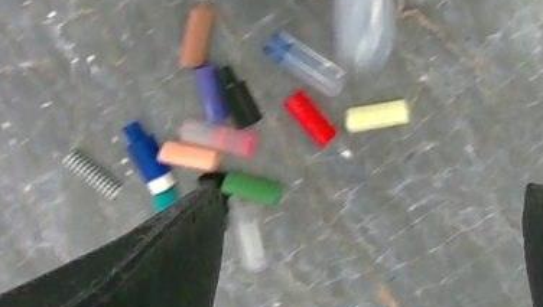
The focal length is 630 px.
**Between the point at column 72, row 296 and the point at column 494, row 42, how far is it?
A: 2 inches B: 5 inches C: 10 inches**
C

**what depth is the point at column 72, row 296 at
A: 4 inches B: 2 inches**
A

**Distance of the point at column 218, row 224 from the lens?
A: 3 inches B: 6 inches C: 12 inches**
B

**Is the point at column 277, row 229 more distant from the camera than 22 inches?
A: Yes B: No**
B

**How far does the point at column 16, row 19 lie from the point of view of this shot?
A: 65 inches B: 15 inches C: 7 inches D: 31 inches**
B

